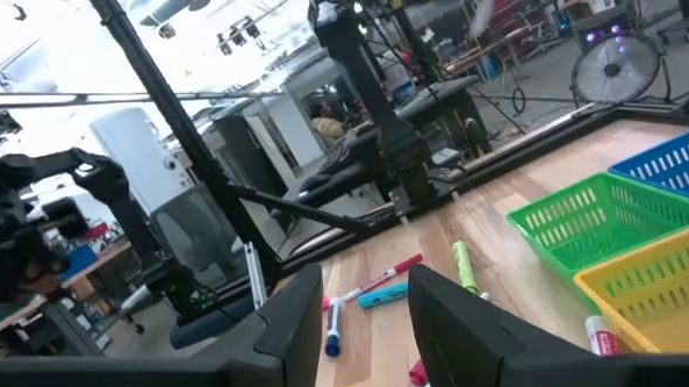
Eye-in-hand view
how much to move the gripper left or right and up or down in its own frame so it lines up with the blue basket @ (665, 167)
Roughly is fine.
Right: 0.34 m / down: 0.04 m
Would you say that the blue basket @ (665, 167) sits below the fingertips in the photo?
No
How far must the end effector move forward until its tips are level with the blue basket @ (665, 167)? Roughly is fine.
0.29 m
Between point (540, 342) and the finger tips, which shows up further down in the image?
Point (540, 342)
